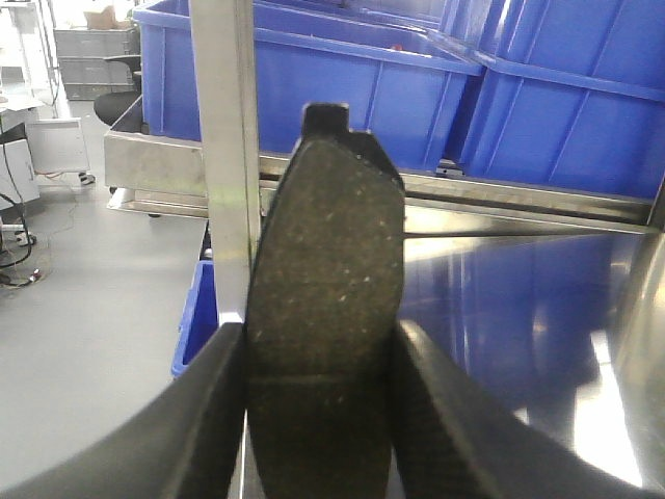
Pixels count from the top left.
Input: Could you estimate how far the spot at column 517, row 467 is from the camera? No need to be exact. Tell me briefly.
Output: 0.07 metres, roughly.
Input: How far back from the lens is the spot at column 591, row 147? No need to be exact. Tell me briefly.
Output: Estimated at 0.76 metres.
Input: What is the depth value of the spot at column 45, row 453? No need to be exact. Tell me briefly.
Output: About 1.28 metres.
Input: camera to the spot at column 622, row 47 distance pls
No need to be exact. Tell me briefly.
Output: Approximately 0.69 metres.
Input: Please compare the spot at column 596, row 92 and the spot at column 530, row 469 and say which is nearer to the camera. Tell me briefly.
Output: The spot at column 530, row 469, by the look of it.
